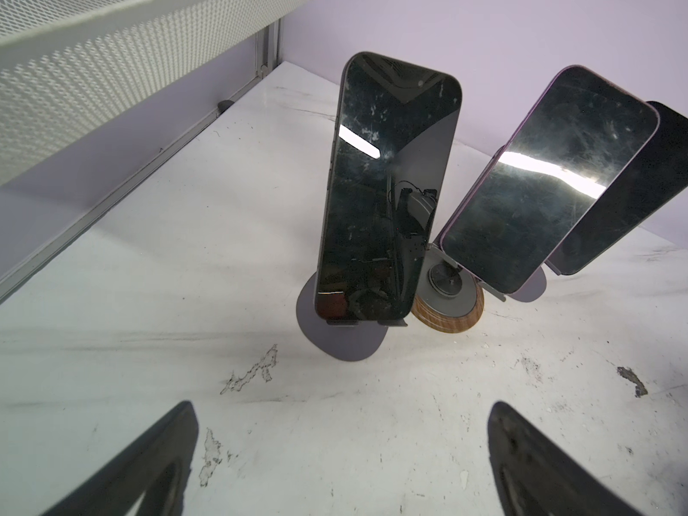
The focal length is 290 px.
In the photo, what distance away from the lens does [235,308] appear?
0.24 m

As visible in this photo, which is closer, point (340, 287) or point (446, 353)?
point (340, 287)

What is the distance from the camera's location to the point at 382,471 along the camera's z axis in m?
0.20

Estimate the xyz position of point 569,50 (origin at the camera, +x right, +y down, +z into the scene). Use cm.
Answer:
(29.0, -25.0, 36.8)

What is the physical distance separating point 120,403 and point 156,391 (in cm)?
2.1

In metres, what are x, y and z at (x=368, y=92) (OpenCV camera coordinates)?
(0.013, -0.082, 0.152)

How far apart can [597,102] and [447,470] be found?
0.26 meters

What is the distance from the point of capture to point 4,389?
0.590 feet

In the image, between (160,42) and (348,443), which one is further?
(348,443)

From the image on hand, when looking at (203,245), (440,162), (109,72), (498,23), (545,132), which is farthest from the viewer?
(498,23)

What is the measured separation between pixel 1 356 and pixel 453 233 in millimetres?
320

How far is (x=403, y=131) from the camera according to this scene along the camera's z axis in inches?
6.41

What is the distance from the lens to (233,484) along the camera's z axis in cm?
18.2

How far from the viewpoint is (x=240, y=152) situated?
1.093ft

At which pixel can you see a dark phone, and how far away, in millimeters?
(382, 187), 171 millimeters

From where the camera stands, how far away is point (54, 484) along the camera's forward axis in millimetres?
164

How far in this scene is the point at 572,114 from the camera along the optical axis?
19.6 centimetres

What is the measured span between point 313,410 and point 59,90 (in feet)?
0.68
